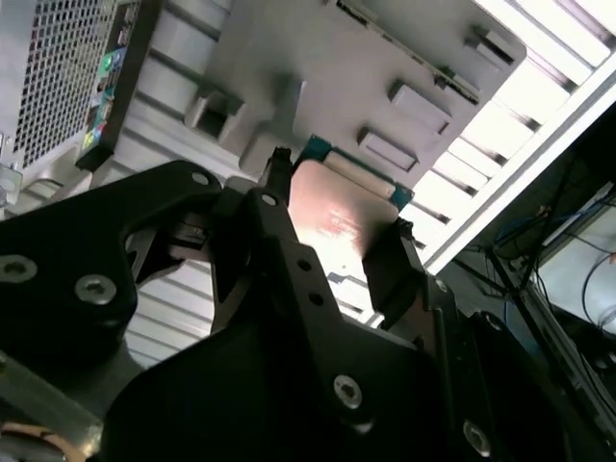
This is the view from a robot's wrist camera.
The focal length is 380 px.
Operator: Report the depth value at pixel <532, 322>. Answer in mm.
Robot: 1028
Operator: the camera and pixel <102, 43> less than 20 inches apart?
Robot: Yes.
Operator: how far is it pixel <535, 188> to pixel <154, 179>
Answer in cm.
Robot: 148.1
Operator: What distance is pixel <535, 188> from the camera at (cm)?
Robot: 131.3
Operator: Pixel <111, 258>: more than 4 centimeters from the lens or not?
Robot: Yes.
